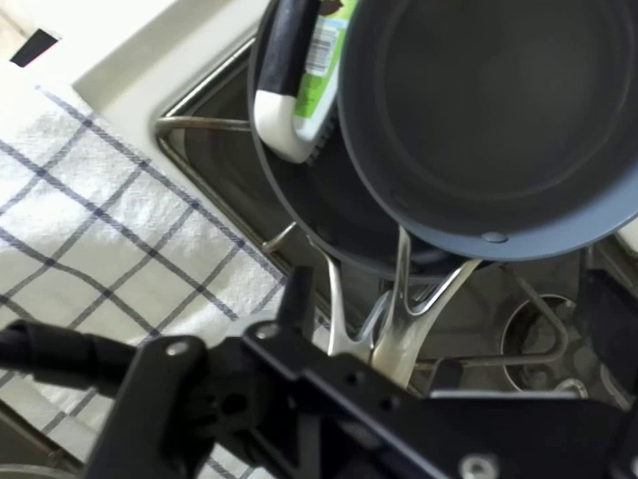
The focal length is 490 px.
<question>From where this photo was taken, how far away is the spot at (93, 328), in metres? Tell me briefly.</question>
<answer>Looking through the camera, the spot at (93, 328) is about 0.311 metres away.</answer>
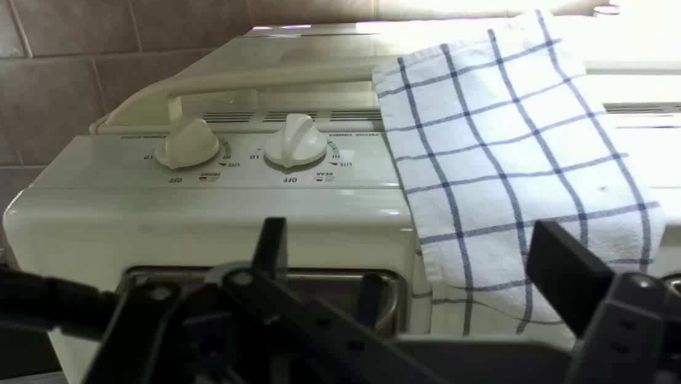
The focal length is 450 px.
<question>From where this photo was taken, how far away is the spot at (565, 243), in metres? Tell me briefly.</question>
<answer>Looking through the camera, the spot at (565, 243) is about 0.141 metres away.</answer>
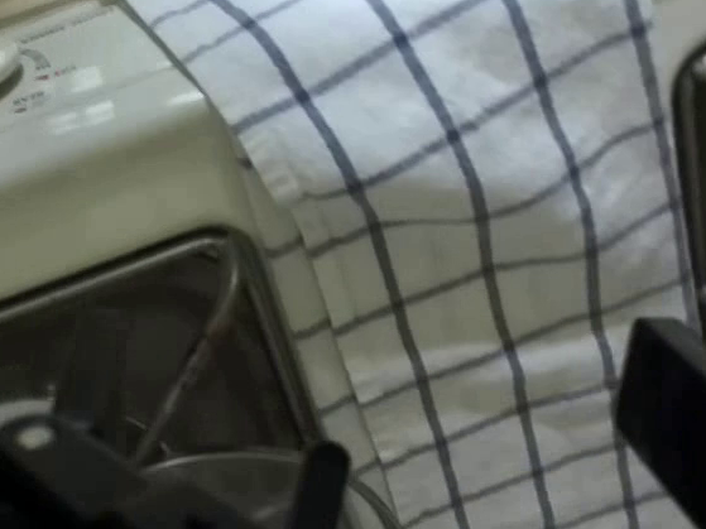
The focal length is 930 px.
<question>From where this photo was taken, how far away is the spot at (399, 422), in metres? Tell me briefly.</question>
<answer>Looking through the camera, the spot at (399, 422) is about 0.395 metres away.</answer>
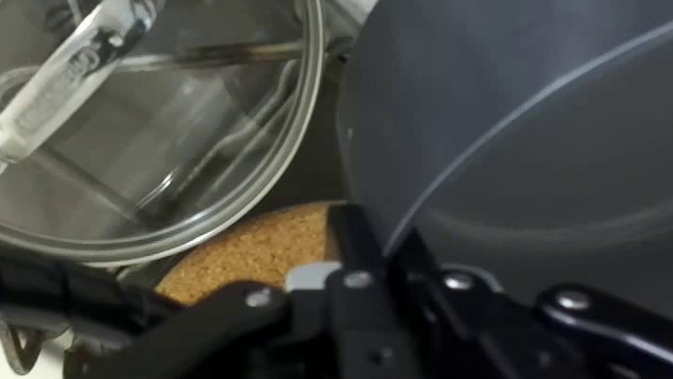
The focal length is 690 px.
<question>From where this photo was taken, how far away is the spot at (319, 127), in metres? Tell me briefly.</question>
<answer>Looking through the camera, the spot at (319, 127) is about 0.299 metres away.</answer>
